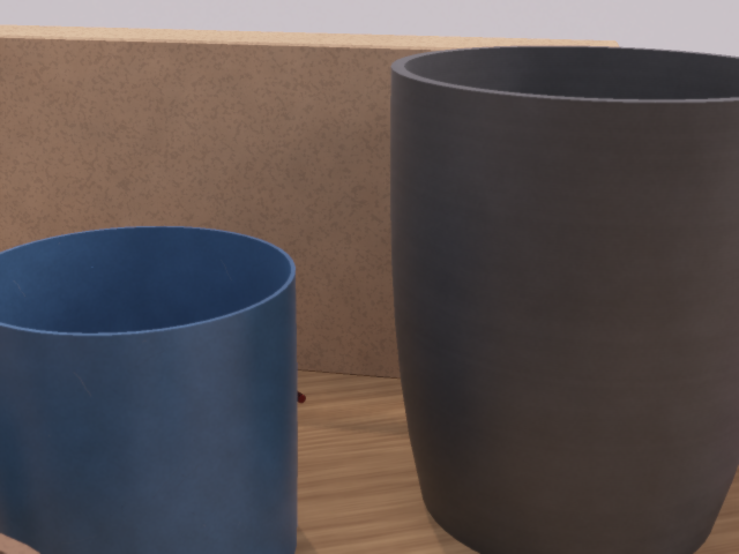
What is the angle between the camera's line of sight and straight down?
71°
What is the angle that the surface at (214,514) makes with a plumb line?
1°
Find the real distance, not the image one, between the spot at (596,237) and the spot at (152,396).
3.7 in
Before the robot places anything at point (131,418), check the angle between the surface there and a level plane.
90°
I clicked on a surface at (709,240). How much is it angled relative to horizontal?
89°
